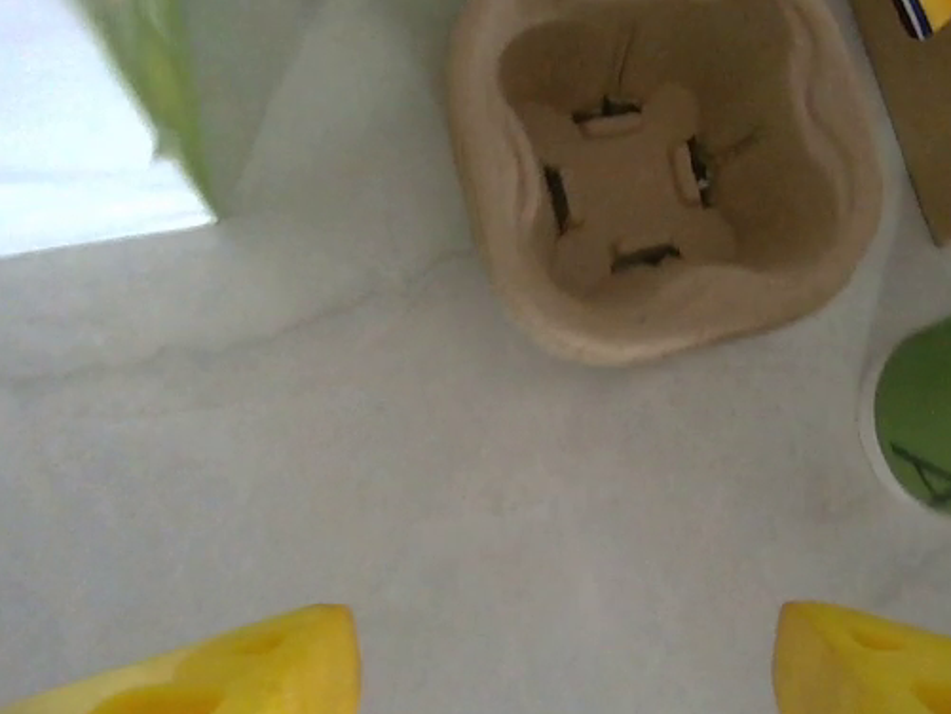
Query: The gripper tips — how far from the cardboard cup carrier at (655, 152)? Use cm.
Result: Measured at the fingertips, my distance to the cardboard cup carrier at (655, 152) is 16.8 cm.
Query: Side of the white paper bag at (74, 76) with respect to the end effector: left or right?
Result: With respect to the fingers, the white paper bag at (74, 76) is located on the left.
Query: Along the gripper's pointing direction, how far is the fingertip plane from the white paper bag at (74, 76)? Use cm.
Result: Counting only the direction the gripper points, the white paper bag at (74, 76) is ahead of the jaw tips by 7.0 cm.
